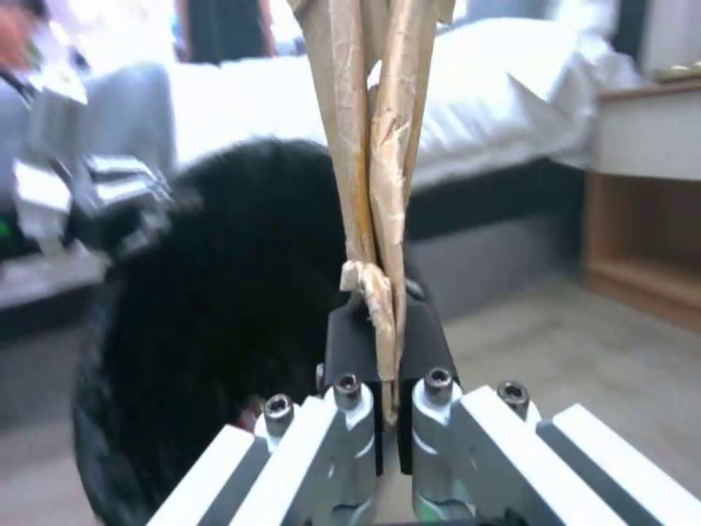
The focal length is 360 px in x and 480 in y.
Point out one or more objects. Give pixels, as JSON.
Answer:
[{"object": "paper bag", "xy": [372, 166]}, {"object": "bin", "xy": [218, 291]}]

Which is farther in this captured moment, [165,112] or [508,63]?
[508,63]

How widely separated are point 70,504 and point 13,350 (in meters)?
0.280

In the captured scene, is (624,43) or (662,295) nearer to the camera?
(662,295)

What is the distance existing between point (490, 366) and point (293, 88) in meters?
0.643

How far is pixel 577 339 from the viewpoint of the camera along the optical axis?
34.82 inches

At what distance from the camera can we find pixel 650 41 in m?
1.130

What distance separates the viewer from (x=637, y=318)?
93.0cm

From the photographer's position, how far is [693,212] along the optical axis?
1043 mm

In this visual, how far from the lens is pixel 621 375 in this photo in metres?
0.755

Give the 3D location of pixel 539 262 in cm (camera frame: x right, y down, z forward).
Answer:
(61.8, 0.8, 117.0)

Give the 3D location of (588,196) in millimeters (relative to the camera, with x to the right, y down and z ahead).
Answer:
(701, -140, 1051)

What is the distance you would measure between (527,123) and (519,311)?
0.388 m

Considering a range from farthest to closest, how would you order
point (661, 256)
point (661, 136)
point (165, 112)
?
point (661, 256)
point (661, 136)
point (165, 112)

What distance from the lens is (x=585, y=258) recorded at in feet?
3.570

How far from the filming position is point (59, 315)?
0.711m

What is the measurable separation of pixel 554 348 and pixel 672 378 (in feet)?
0.698

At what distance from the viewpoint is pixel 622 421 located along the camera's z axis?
2.129 ft
